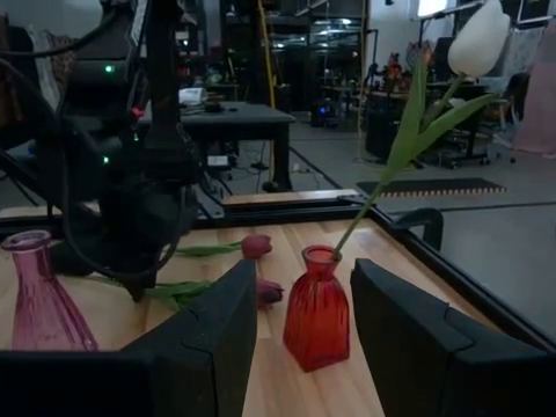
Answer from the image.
Could you estimate how far the point at (416,306) is from the camera? Use inches. Reply in plain English.
The point at (416,306) sits 3.0 inches from the camera.

Could you estimate how far the point at (57,185) is from the camera? Use inches. Reply in plain English.
The point at (57,185) sits 12.7 inches from the camera.

Could you estimate how far the point at (225,289) is from the camera? Use inches. Reply in plain English.
The point at (225,289) sits 3.2 inches from the camera.

Could you estimate how far the point at (258,101) is from the camera? Use inches. Reply in plain English.
The point at (258,101) sits 54.4 inches from the camera.

Could you estimate how far the point at (67,155) is from the camera? Use inches. Reply in plain English.
The point at (67,155) sits 12.6 inches from the camera.

Could you estimate how far the point at (379,256) is from the camera? Use inches. Reply in plain English.
The point at (379,256) sits 22.6 inches from the camera.

How far off is the point at (498,112) from whoever took this picture? Use inches. Reply in plain English.
The estimated depth of the point at (498,112) from the camera is 175.6 inches.

how far is it the point at (57,185) to the point at (225,289)
Use inches. Reply in plain English.
The point at (225,289) lies at a distance from the point at (57,185) of about 12.0 inches.

